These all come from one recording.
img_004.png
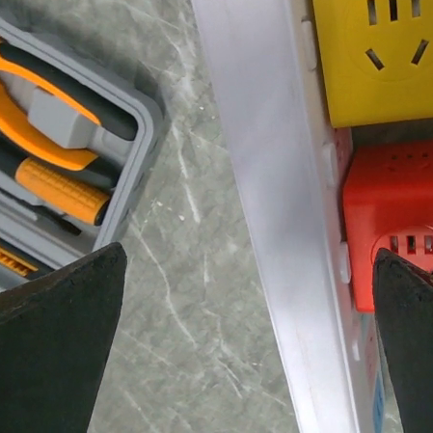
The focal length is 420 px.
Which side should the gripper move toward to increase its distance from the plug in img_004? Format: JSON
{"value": "left"}
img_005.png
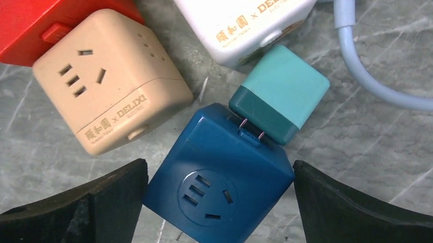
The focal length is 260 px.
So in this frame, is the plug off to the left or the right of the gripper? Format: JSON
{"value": "left"}
